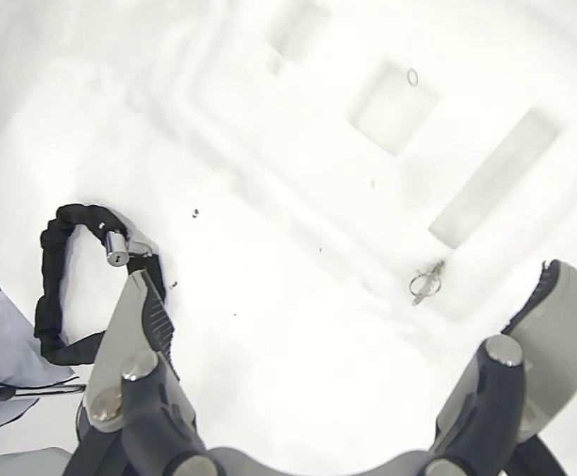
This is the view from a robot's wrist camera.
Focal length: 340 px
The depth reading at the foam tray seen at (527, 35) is eighteen centimetres.
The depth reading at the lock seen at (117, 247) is thirty-five centimetres.
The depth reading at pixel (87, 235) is forty-two centimetres.
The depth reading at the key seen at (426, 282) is twenty-two centimetres.
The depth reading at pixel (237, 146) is twenty-seven centimetres.
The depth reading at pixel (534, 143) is nineteen centimetres.
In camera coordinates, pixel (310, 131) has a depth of twenty-five centimetres.
